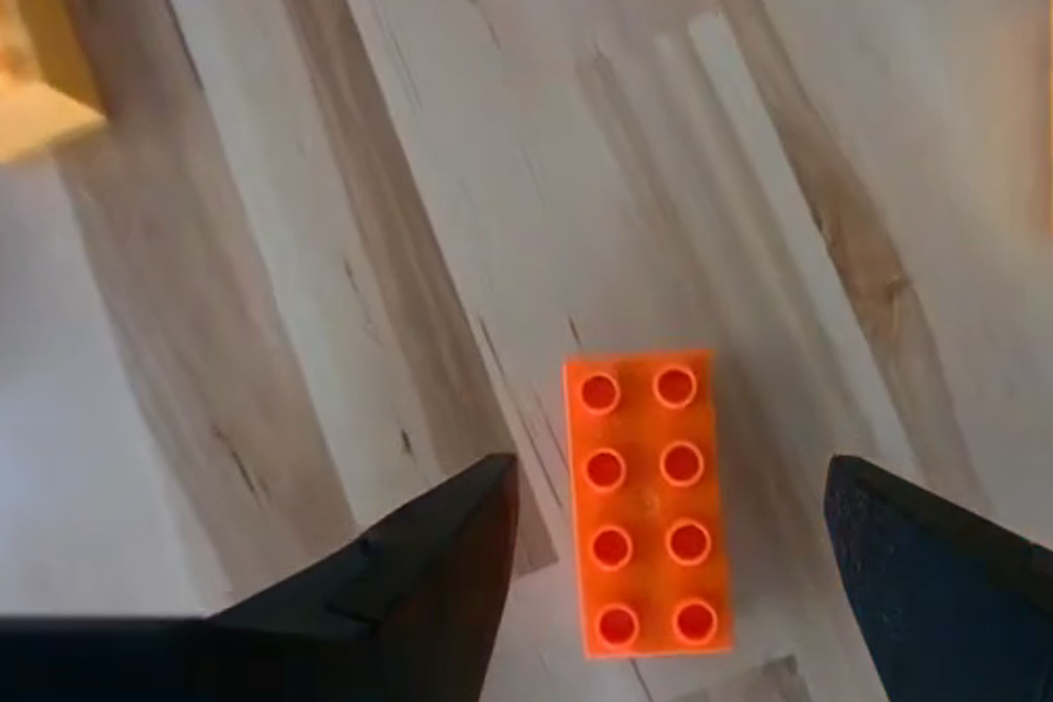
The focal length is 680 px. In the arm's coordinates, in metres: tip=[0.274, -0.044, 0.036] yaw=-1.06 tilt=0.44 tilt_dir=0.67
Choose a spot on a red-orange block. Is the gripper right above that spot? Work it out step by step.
Red-orange block: pixel (650, 502)
Where the gripper would land: (684, 482)
Error right in the image ≈ -0.006 m
Error up in the image ≈ -0.003 m
Image right, in the arm's axes = (cos(yaw), sin(yaw)) = (cos(-1.06), sin(-1.06)) = (0.489, -0.872)
Image up, in the arm's axes = (-sin(yaw), cos(yaw)) = (0.872, 0.489)
Move = error right × image right + error up × image up = -0.006 × (0.489, -0.872) + (-0.003) × (0.872, 0.489) = (-0.006, 0.004) m
Goal = tip + move = (0.274, -0.044) + (-0.006, 0.004) = (0.268, -0.040) m
Distance to move = √((-0.006)² + 0.004²) = 0.007 m
Lined up (within 0.02 m)? 0.007 < 0.02, so yes
